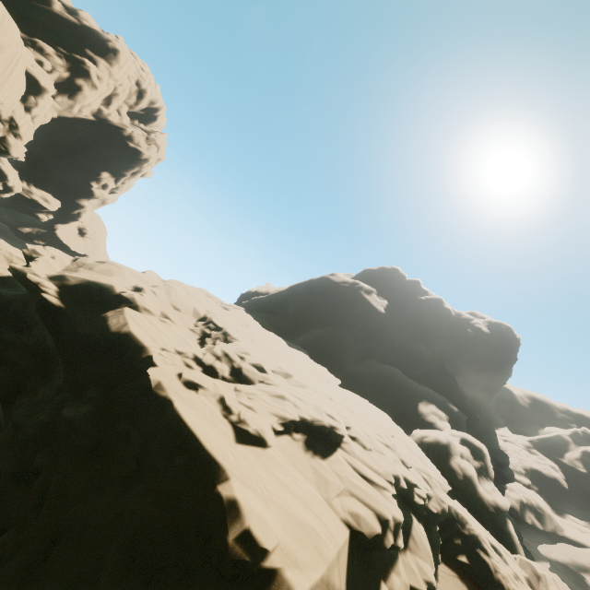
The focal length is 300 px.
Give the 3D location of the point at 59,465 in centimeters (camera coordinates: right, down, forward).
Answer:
(-788, 569, 987)

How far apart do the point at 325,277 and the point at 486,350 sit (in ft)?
100

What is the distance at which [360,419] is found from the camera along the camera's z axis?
666 inches

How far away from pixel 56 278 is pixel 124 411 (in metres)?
8.82

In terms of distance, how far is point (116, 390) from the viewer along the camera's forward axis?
11805mm

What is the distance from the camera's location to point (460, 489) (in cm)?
2441

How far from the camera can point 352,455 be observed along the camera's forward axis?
13352mm

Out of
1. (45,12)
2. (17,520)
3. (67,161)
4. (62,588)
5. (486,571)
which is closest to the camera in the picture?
(62,588)

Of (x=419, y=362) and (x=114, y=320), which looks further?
(x=419, y=362)

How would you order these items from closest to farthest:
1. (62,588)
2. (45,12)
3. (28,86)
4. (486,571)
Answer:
(62,588)
(486,571)
(28,86)
(45,12)

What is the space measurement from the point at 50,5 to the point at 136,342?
177 feet

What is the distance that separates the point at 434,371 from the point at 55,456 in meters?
50.0

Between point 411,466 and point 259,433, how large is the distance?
10500 mm

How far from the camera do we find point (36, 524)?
852 centimetres

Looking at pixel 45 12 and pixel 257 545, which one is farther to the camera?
pixel 45 12

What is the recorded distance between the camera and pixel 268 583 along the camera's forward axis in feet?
23.5

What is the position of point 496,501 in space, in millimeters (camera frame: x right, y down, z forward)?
(16633, 17090, 24359)

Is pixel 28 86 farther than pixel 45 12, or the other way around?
pixel 45 12

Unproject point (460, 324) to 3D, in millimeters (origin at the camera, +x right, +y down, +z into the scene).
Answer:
(31185, 5646, 55594)

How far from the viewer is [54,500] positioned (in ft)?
29.8

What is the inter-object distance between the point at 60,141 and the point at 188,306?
50.8 meters

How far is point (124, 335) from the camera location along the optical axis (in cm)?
1327

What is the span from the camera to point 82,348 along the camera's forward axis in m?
13.2
